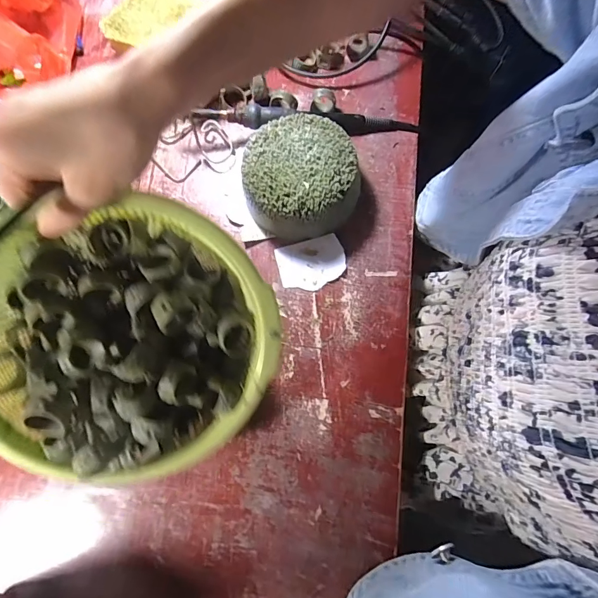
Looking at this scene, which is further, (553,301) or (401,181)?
(401,181)

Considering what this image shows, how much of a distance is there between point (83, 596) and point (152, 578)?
55 mm

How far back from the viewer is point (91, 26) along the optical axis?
45.0 centimetres

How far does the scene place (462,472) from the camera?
11.69 inches

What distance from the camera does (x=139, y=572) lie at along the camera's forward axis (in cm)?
30.3

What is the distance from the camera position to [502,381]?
0.674ft

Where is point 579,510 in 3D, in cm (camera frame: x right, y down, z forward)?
(11.8, 8.9, 16.3)

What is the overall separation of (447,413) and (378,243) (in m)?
0.158

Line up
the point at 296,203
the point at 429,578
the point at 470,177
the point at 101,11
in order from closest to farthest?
the point at 429,578 < the point at 470,177 < the point at 296,203 < the point at 101,11

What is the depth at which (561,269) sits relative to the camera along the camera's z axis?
0.591 ft

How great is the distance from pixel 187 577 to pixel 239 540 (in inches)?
1.89

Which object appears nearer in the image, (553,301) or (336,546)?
(553,301)

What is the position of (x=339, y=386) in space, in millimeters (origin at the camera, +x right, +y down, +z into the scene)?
(35, 74, 329)

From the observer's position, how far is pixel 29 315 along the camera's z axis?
246 millimetres

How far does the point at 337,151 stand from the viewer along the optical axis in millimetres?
338

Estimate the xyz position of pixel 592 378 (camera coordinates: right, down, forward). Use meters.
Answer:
(0.124, 0.034, 0.163)

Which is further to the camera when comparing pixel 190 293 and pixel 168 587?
pixel 168 587

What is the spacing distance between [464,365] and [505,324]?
6.9 cm

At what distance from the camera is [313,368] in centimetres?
33.4

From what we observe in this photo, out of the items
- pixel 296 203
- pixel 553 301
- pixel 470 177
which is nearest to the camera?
pixel 553 301

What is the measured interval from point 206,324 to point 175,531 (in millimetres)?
174

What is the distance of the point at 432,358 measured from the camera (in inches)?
12.87

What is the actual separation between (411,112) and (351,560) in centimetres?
40.8
